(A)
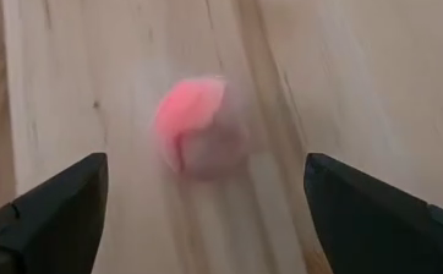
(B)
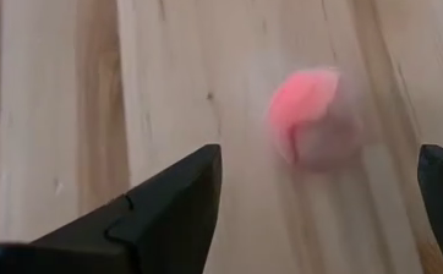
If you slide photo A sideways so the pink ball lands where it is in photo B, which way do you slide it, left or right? Right
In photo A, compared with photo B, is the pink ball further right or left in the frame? Left
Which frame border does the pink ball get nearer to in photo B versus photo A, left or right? Right
